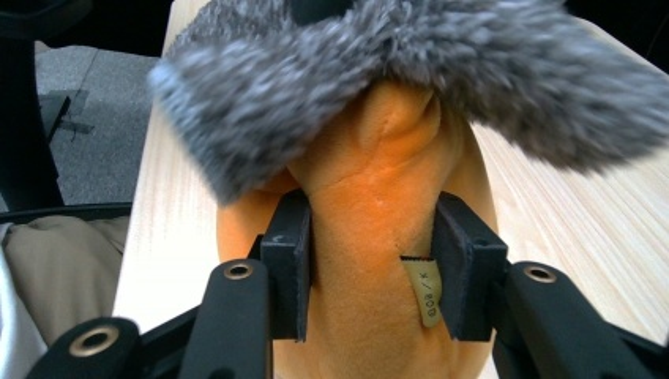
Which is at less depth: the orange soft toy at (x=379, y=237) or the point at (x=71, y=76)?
the orange soft toy at (x=379, y=237)

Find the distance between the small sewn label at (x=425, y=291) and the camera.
about 3 inches

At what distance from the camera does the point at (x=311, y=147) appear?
about 3 inches

